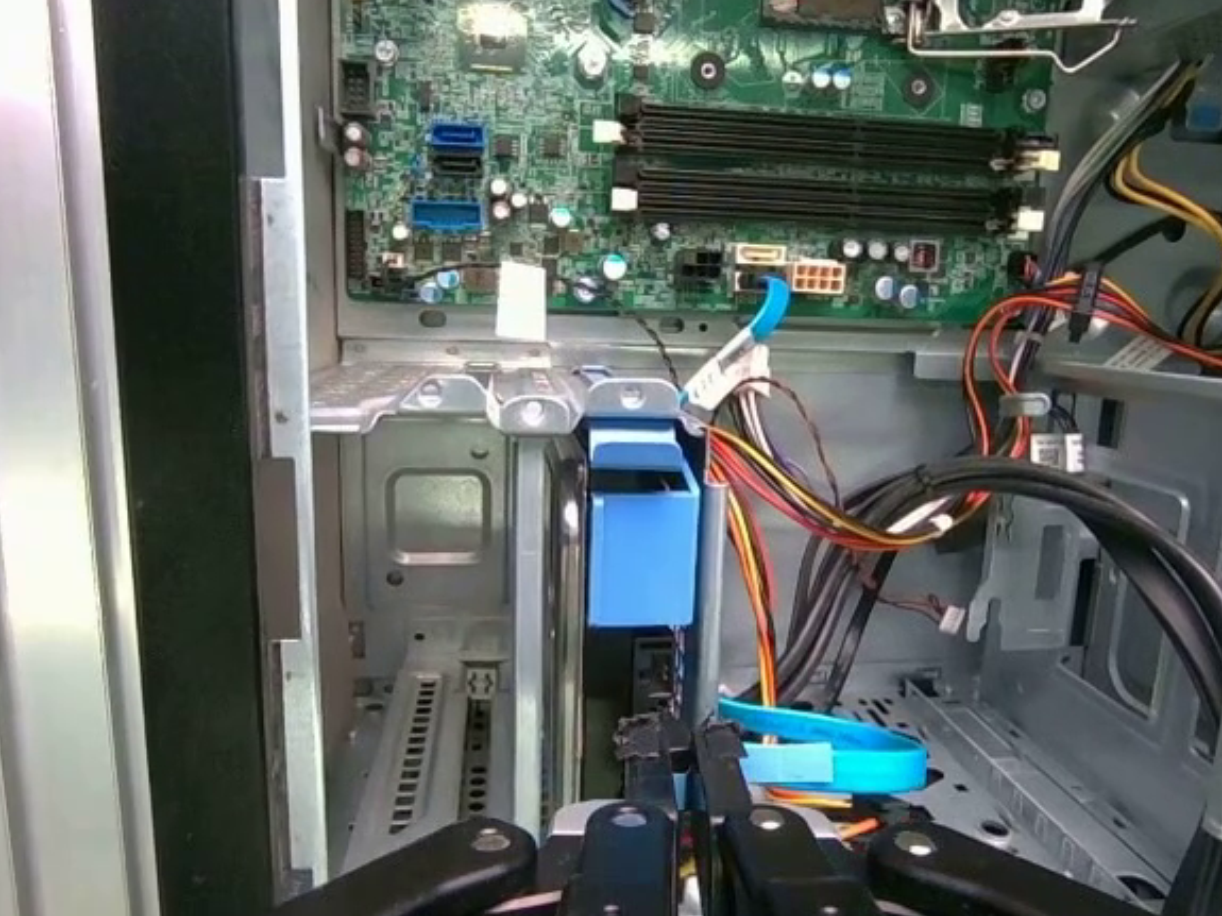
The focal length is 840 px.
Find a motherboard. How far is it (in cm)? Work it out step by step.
Pixel: (674, 122)
Edge pixels: (337, 119), (1042, 129)
Size in pixels = √((1042 − 337)² + (129 − 119)²) = 705 px
Physical size ≈ 24.9 cm
Depth = focal length × physical size / size in pixels = 840 × 24.9 / 705 = 29.7 cm
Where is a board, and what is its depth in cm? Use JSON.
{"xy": [496, 37], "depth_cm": 27.8}
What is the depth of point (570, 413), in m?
0.157
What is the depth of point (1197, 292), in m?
0.335
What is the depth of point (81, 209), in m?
0.287
